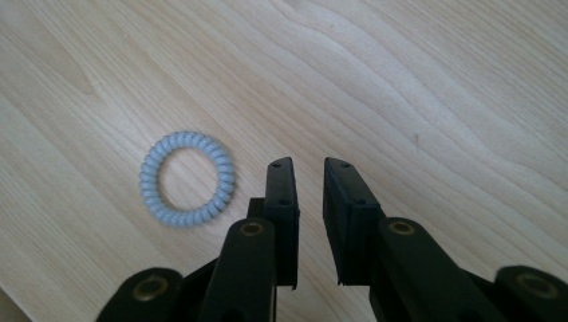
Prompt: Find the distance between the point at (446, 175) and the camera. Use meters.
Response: 0.150 m

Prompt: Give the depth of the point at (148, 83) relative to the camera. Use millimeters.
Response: 167 mm

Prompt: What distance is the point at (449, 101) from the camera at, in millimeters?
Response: 151 mm

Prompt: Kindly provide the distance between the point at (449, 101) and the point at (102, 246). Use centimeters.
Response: 20.6 cm

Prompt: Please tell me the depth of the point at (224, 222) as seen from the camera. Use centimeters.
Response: 15.9 cm

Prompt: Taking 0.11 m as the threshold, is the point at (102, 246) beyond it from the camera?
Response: yes

